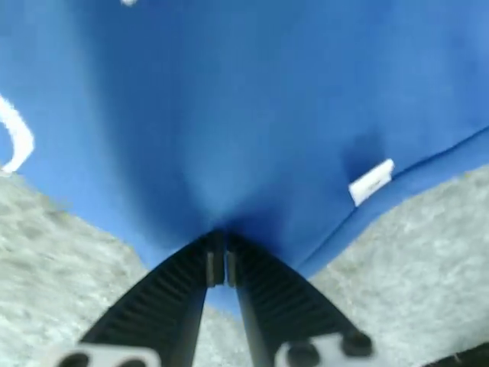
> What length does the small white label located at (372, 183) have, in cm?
1.9 centimeters.
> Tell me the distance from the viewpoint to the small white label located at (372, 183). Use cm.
12.3 centimeters.
